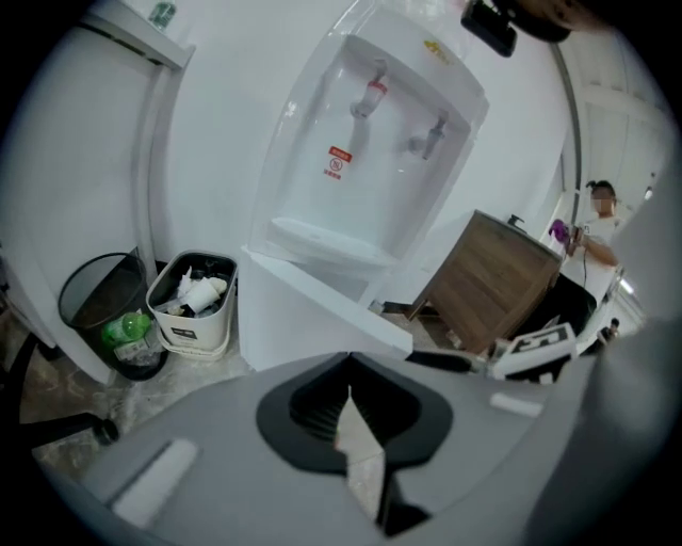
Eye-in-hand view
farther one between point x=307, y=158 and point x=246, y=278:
point x=246, y=278
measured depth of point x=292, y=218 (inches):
9.1
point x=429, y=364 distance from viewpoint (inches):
7.2
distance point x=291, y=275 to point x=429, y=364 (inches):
8.9
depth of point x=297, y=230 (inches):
8.7
